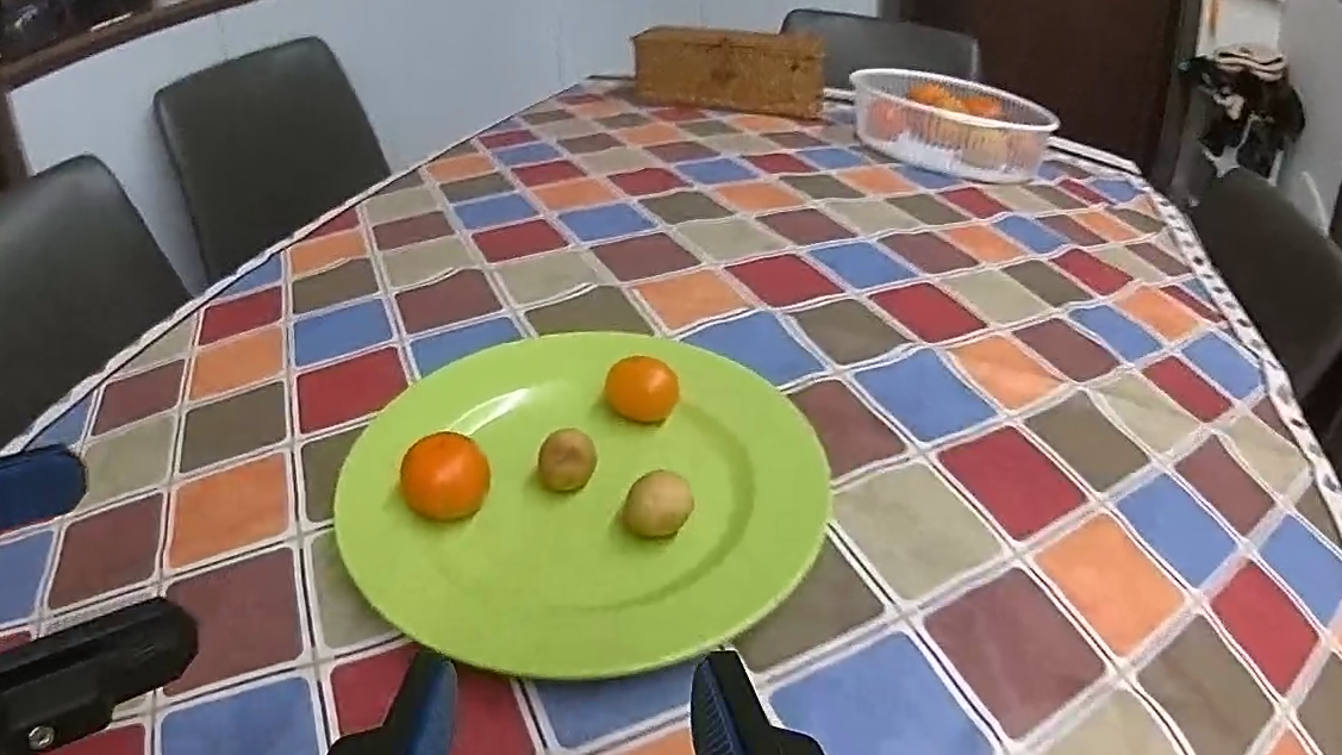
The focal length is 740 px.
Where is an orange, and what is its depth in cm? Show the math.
Location: (445, 476)
Edge pixels: (444, 431), (444, 523)
Apparent span = 523 - 431 = 92 px
Actual span ≈ 4.0 cm
Distance = focal length × actual span / apparent span = 740 × 4.0 / 92 = 32.2 cm
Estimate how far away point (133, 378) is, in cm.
45.8
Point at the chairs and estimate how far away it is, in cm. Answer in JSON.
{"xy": [267, 143], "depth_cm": 98.5}
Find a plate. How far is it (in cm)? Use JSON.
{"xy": [565, 619], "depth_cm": 27.2}
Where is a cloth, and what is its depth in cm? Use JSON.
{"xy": [1100, 560], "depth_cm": 28.3}
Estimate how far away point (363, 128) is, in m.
1.124
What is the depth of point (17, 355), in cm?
66.5
